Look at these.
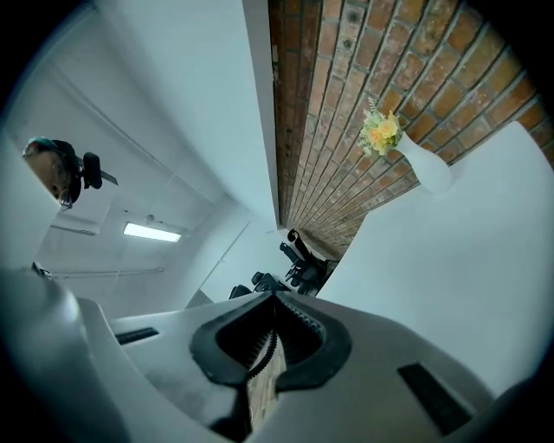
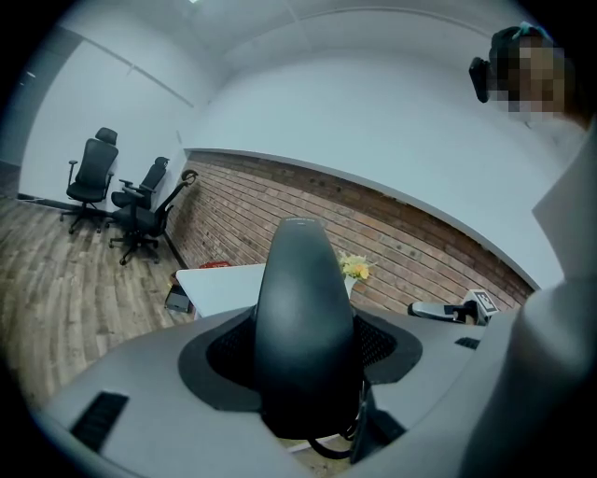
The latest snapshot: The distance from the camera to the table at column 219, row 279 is 48.3 cm.
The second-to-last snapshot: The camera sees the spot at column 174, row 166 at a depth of 156.0 cm.
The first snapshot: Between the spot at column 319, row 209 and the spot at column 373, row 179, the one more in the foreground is the spot at column 373, row 179.
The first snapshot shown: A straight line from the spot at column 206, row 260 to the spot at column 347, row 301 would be 329.2 cm long.
